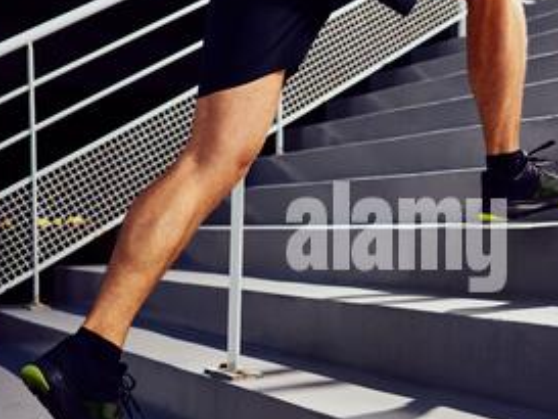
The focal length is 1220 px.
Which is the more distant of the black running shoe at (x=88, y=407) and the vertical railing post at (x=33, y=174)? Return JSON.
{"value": "vertical railing post"}
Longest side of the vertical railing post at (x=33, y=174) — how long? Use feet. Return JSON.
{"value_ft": 3.0}
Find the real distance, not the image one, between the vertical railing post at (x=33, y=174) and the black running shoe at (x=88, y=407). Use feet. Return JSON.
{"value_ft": 6.8}
